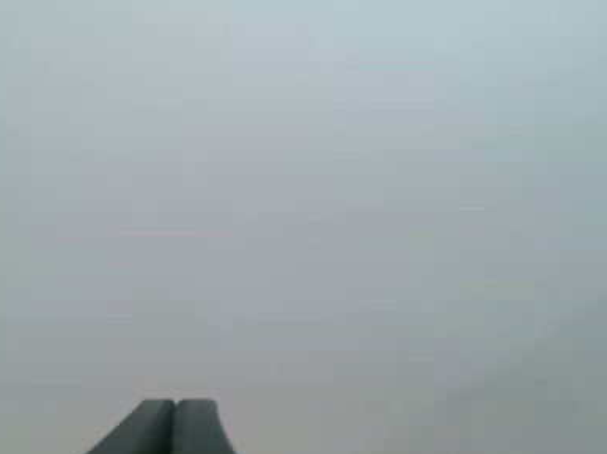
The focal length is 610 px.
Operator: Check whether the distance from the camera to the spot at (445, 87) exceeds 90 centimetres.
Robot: No
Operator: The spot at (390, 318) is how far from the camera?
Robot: 50.2 centimetres
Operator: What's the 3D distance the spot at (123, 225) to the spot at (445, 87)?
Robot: 27.3 centimetres
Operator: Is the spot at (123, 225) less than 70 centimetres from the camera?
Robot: Yes
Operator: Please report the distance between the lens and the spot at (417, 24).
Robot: 48.4 centimetres
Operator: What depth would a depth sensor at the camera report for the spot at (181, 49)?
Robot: 47.2 centimetres
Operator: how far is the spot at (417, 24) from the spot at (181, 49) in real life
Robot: 18.0 centimetres
